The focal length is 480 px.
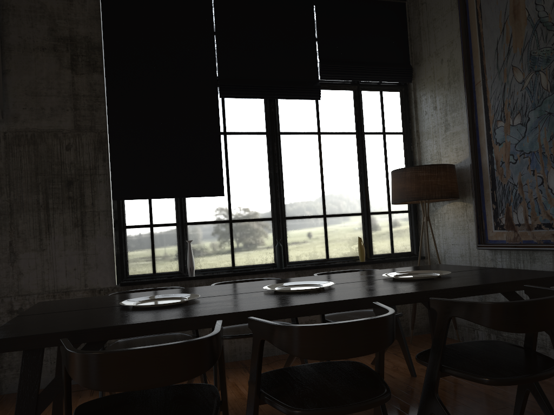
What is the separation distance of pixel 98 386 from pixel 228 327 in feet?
8.44

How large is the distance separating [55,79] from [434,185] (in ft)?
13.7

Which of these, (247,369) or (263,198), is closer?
(247,369)

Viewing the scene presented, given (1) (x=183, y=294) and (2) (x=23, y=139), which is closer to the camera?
(1) (x=183, y=294)

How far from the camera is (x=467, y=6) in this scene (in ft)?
17.0

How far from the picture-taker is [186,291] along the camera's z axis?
383 centimetres

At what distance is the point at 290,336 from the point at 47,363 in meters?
3.71

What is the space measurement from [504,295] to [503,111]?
230cm

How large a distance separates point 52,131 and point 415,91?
4.42 m

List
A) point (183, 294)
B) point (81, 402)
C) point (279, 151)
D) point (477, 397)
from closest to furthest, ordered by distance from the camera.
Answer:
point (183, 294) < point (477, 397) < point (81, 402) < point (279, 151)

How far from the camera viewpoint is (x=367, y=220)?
6.08 m

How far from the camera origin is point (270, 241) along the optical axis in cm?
573

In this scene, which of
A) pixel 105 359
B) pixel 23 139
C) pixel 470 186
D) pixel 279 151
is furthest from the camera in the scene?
pixel 279 151

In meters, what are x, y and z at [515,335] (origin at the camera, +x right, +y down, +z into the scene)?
(2.43, 1.15, 4.87)

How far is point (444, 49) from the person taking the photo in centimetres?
569

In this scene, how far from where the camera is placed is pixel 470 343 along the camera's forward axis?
3.17 m

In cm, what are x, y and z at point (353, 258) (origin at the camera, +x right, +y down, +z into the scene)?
(96, 44, 603)

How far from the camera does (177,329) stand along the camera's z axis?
8.26 feet

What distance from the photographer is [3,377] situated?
15.6ft

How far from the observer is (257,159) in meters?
5.73

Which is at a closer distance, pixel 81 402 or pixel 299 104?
pixel 81 402

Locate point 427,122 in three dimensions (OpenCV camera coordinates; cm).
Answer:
(191, -128, 609)

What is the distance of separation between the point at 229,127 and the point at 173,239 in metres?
1.46
